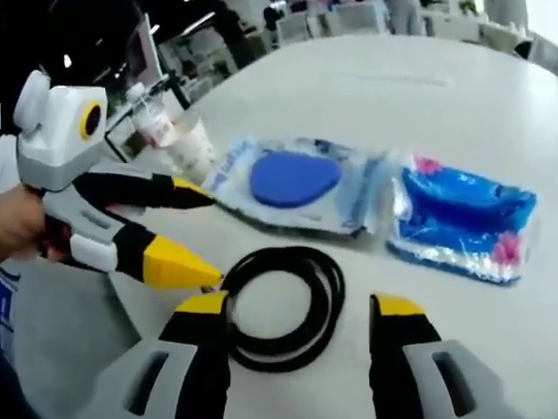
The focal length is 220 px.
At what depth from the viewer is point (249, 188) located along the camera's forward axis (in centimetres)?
25.6

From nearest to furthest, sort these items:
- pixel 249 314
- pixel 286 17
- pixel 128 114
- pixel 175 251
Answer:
pixel 175 251, pixel 249 314, pixel 128 114, pixel 286 17

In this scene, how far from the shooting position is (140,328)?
0.189 meters

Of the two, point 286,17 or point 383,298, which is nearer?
point 383,298

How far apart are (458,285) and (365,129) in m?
0.221

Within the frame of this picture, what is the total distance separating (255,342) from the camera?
0.142m

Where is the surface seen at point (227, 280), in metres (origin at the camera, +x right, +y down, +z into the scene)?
(-0.046, 0.062, 0.182)

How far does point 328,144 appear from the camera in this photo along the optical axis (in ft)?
0.816

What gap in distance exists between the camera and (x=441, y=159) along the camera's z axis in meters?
0.187

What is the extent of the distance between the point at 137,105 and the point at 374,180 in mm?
343

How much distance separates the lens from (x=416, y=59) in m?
0.377

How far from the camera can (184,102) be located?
2.438ft

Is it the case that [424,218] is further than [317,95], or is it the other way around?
[317,95]

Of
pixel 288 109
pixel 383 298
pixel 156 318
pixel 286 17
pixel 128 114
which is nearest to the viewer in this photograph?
pixel 383 298

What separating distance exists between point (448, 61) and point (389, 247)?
22.29 inches

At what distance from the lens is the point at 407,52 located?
42.4cm

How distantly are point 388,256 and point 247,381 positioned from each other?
0.152 meters

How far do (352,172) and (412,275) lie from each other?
11.6 cm

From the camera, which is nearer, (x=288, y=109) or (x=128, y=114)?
(x=288, y=109)

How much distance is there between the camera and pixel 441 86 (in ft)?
0.890

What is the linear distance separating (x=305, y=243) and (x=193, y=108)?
2.085 feet

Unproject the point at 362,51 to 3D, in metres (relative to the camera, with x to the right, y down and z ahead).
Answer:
(0.247, -0.487, 0.504)

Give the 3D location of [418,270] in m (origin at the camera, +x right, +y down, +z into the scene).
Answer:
(0.106, 0.049, 0.139)
